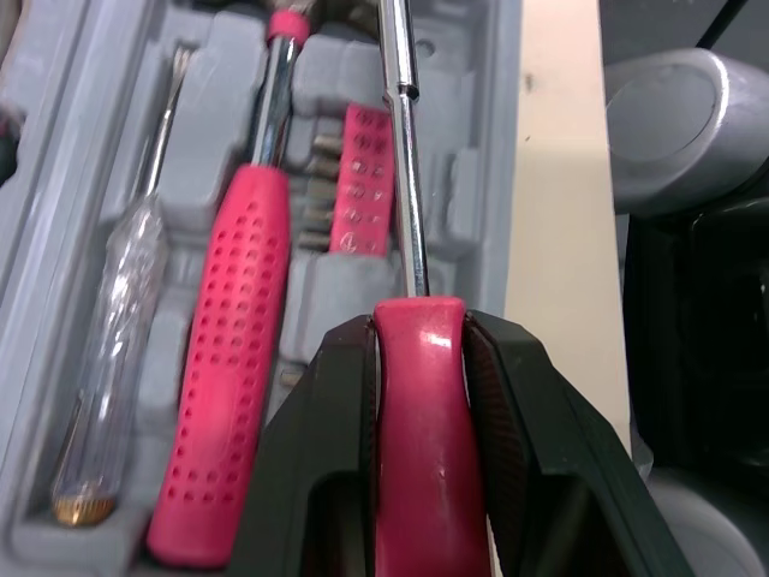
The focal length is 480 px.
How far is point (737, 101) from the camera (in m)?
0.24
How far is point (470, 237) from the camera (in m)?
0.14
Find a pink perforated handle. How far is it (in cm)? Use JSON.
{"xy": [198, 507], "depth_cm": 11.4}
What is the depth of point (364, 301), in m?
0.13
